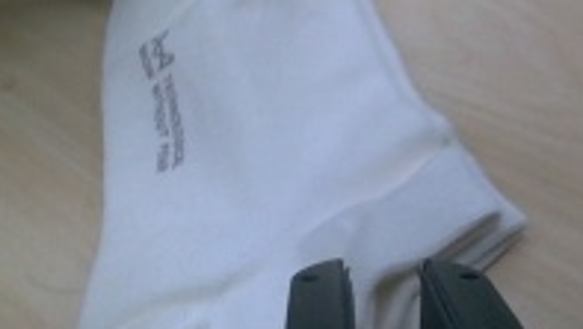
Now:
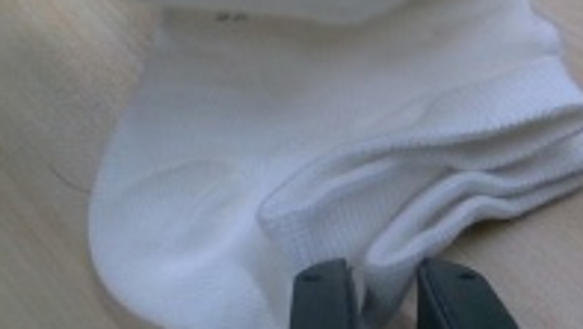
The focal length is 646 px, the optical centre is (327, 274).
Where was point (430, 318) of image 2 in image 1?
on the gripper
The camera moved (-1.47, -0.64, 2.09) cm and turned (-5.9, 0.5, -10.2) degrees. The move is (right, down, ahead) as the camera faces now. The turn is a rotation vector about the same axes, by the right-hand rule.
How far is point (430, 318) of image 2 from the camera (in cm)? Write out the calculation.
In image 1: it moves with the camera, so can't triangulate
Estimated depth ≈ 8.8 cm
